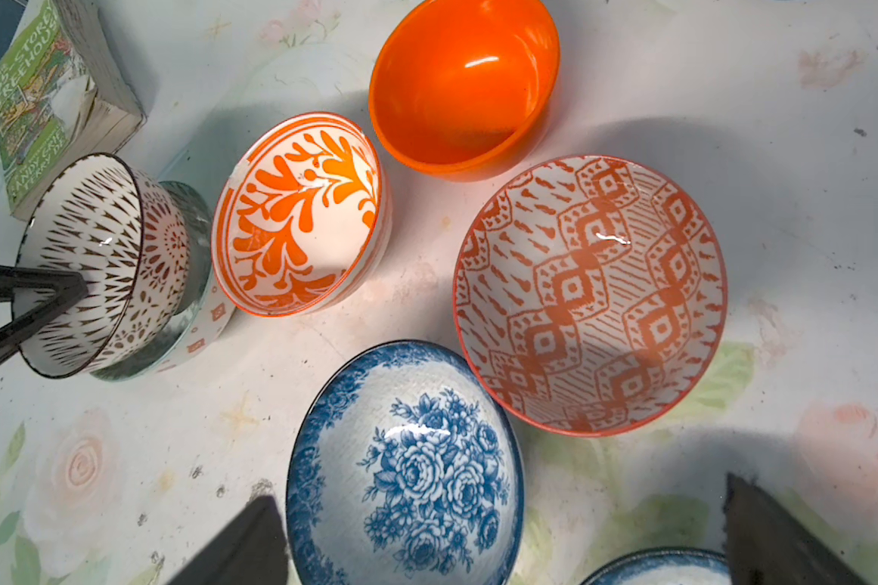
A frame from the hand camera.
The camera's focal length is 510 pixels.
Compute the lateral displacement of the top orange-and-white patterned bowl at pixel 302,215 from the center of the fingertips. Give it in cm.

left by 12.5

The gripper needs to line up with the plain orange bowl at pixel 463,79; what side-to-side move does that take, in cm?

left by 2.0

Is the diamond-patterned orange bowl at pixel 589,262 positioned less than 46 cm from the arm's fingertips?

yes

Compute the distance along the gripper's forward axis from the finger tips to the plain orange bowl at pixel 463,79. Give it in cm. Number only.

26.4

how much further does the gripper need to advance to be level with the top orange-and-white patterned bowl at pixel 302,215
Give it in cm. Number only.

23.2

